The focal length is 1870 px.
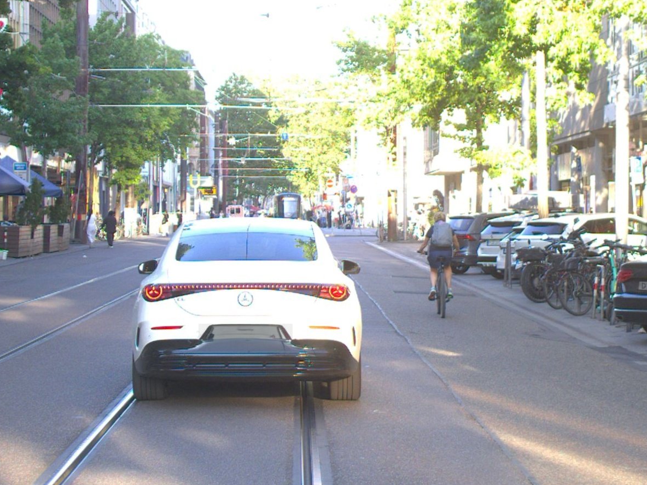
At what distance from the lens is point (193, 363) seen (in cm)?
1380

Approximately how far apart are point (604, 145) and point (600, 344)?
37013 mm

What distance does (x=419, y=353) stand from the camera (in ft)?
67.7

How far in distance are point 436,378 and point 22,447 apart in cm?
623

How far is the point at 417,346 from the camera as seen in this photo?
2152 cm

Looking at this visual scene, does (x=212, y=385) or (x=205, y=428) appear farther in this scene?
(x=212, y=385)

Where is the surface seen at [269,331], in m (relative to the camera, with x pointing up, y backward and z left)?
(-0.65, -13.80, 0.40)

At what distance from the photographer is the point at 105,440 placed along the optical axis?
1225 centimetres

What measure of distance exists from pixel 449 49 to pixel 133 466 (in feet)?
150

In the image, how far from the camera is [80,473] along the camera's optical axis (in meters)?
11.1

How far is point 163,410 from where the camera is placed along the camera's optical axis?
14555 mm

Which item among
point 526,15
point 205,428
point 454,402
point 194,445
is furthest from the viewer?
point 526,15

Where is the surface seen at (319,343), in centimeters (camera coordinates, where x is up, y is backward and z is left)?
(-74, -1384, 3)

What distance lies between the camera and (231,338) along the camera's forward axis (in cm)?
1382

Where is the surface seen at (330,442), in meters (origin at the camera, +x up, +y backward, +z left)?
(-1.30, -12.28, -0.04)

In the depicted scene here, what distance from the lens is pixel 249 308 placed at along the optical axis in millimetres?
13837

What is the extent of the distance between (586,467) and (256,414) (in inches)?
127

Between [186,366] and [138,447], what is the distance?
172 centimetres

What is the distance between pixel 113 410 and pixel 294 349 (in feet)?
5.68

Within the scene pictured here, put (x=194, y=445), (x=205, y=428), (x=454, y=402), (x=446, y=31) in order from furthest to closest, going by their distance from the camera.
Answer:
(x=446, y=31), (x=454, y=402), (x=205, y=428), (x=194, y=445)

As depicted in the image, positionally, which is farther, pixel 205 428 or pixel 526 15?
pixel 526 15

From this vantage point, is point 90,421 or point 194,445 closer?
point 194,445

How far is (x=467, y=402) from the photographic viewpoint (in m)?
15.3
